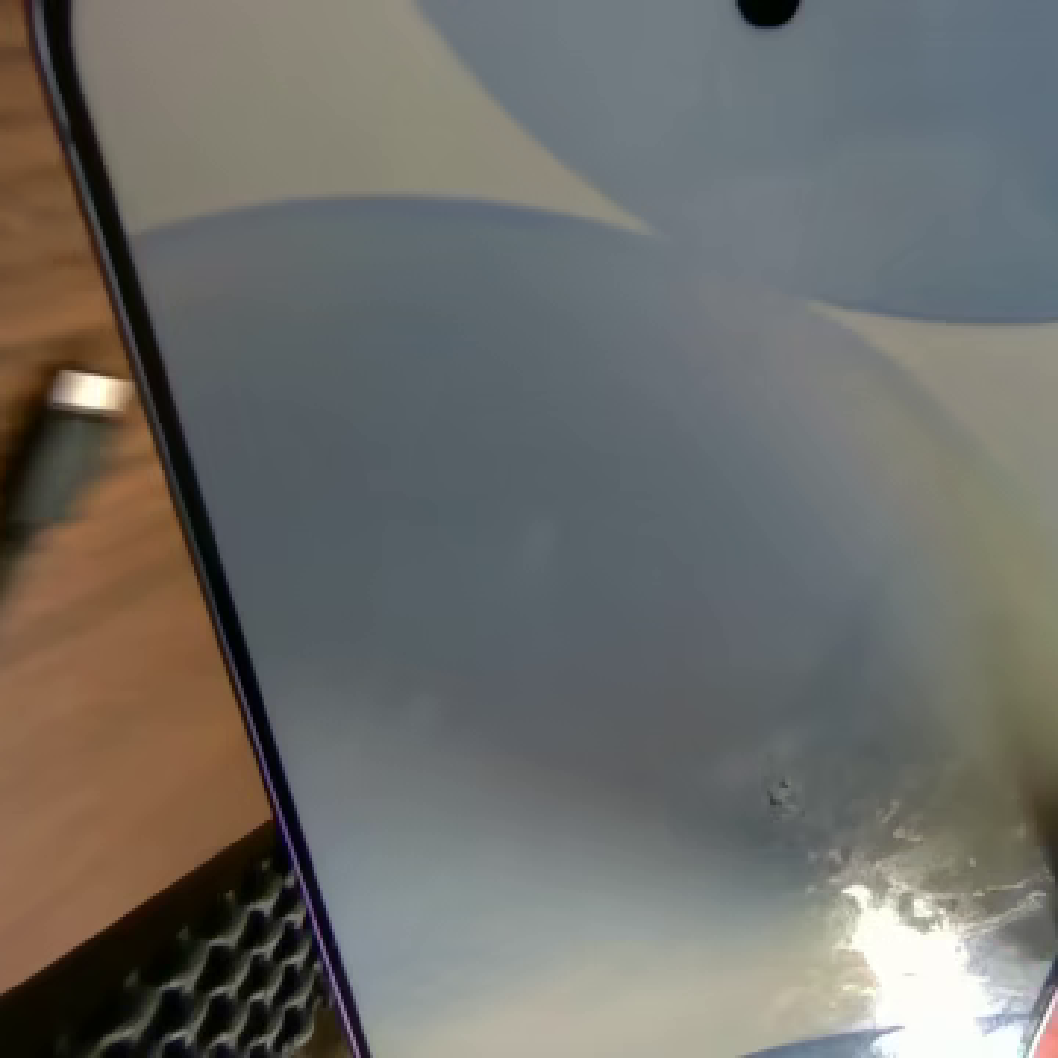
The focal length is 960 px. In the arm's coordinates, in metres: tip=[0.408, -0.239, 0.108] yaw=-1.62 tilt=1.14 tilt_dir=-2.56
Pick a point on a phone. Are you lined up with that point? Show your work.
Phone: pixel (739, 342)
Where the gripper would land, going straight down: (657, 868)
Error right in the picture ≈ 0.030 m
Error up in the picture ≈ 0.045 m
Picture right, in the arm's axes = (cos(yaw), sin(yaw)) = (cos(-1.62), sin(-1.62)) = (-0.049, -0.999)
Picture up, in the arm's axes = (-sin(yaw), cos(yaw)) = (0.999, -0.049)
Move = error right × picture right + error up × picture up = 0.030 × (-0.049, -0.999) + 0.045 × (0.999, -0.049) = (0.043, -0.032) m
Target = tip + move = (0.408, -0.239) + (0.043, -0.032) = (0.451, -0.271) m
Distance to move = √(0.043² + (-0.032)²) = 0.054 m
Lined up (within 0.02 m)? 0.054 ≥ 0.02, so no
